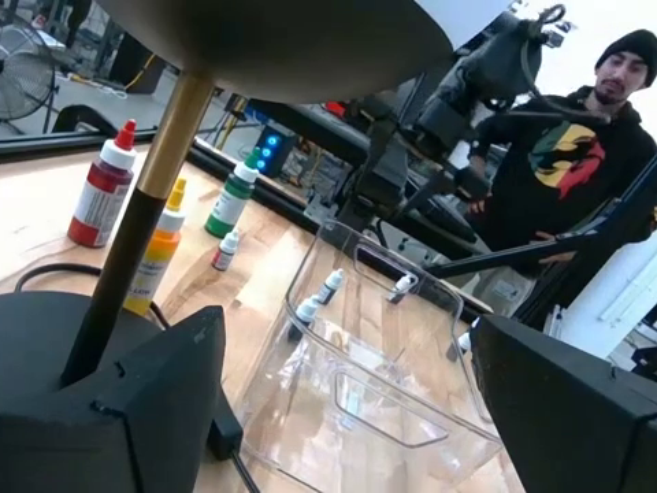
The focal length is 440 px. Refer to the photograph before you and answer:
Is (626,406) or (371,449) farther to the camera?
(371,449)

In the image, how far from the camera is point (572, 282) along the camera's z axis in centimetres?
76.8

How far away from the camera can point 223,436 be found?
273 mm

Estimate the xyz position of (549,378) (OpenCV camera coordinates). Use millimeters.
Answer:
(39, 23, 79)

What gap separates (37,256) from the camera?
362 mm

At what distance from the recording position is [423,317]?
1.721 ft

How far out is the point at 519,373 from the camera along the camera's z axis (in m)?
0.088

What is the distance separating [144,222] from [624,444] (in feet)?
0.605

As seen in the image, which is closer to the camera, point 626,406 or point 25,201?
point 626,406

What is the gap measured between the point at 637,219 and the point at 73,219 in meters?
0.802

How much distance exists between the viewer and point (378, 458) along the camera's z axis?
1.055 feet

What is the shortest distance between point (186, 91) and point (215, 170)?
0.642 meters

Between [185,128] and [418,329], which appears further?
[418,329]

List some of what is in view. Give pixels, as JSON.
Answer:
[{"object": "person", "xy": [583, 137]}]

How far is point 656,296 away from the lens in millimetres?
2469

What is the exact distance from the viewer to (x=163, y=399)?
2.71 inches

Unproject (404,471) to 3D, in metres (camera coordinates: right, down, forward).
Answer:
(0.055, 0.163, 0.319)

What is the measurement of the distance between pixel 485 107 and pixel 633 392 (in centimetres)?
49.0
